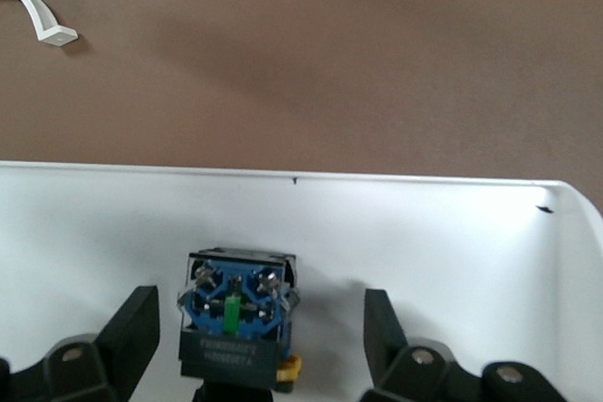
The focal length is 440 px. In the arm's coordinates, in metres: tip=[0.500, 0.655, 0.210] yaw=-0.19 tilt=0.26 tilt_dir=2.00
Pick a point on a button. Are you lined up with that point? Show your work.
Button: at (233, 316)
Spot straight below the gripper: (264, 305)
Gap right in the picture ≈ -0.005 m
Gap up in the picture ≈ 0.002 m
Picture right, in the arm's axes = (cos(yaw), sin(yaw)) = (cos(-0.19), sin(-0.19)) = (0.982, -0.189)
Picture up, in the arm's axes = (-sin(yaw), cos(yaw)) = (0.189, 0.982)
Move = gap right × picture right + gap up × picture up = -0.005 × (0.982, -0.189) + 0.002 × (0.189, 0.982) = (-0.005, 0.003) m
Target = tip + move = (0.500, 0.655) + (-0.005, 0.003) = (0.495, 0.658) m
Length of the move = √((-0.005)² + 0.003²) = 0.006 m
Lined up (within 0.02 m)? 0.006 < 0.02, so yes
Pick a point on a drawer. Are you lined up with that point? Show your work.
Drawer: at (472, 234)
Spot straight below the gripper: (264, 305)
Gap right in the picture ≈ 0.077 m
Gap up in the picture ≈ 0.026 m
Picture right, in the arm's axes = (cos(yaw), sin(yaw)) = (cos(-0.19), sin(-0.19)) = (0.982, -0.189)
Picture up, in the arm's axes = (-sin(yaw), cos(yaw)) = (0.189, 0.982)
Move = gap right × picture right + gap up × picture up = 0.077 × (0.982, -0.189) + 0.026 × (0.189, 0.982) = (0.081, 0.011) m
Target = tip + move = (0.500, 0.655) + (0.081, 0.011) = (0.581, 0.666) m
Length of the move = √(0.081² + 0.011²) = 0.082 m
Lined up (within 0.02 m)? 0.082 ≥ 0.02, so no
